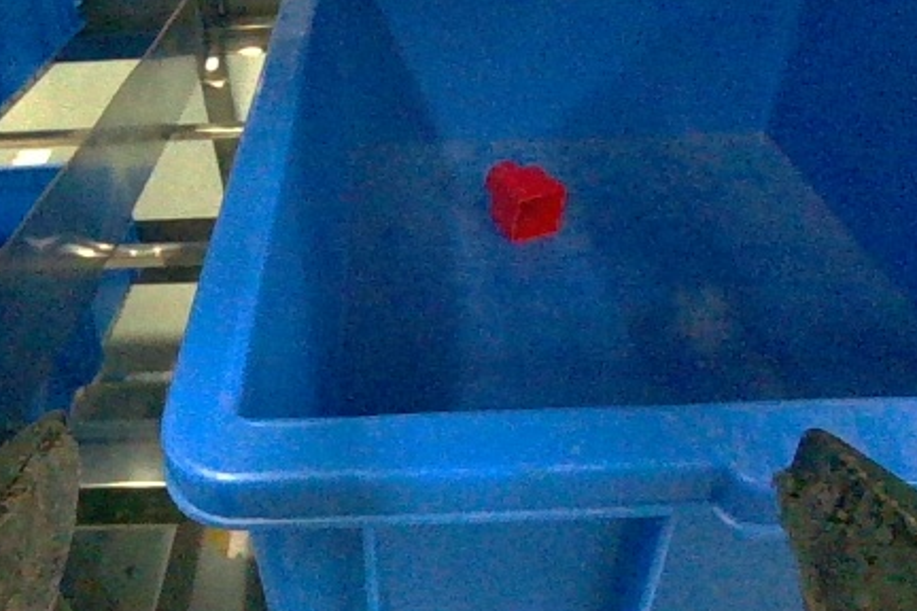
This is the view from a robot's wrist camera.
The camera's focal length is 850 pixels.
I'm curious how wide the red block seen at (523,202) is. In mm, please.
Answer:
51 mm
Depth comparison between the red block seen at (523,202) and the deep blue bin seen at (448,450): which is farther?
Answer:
The red block, I'd say.
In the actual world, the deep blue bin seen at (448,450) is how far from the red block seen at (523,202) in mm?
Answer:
Just about 374 mm.
